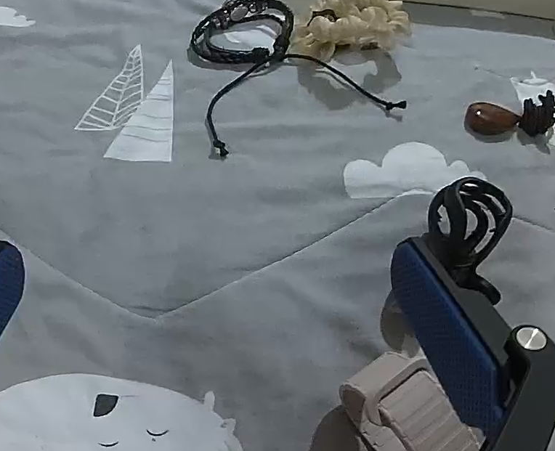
Tell me which of pixel 184,327 and pixel 356,76 sits nearer to the lens.

pixel 184,327

What's the camera's distance to pixel 359,400 (mm)? Just the number.

144

From the camera's point of view, how much farther is pixel 207,67 than pixel 428,197 (mm)? Just the number.

40

Between pixel 207,67 and pixel 359,400, what's the distance (mm)? Just the number.

208

Please tell me the depth of pixel 54,198 as seen from the camera. [mm] Just the number.

203

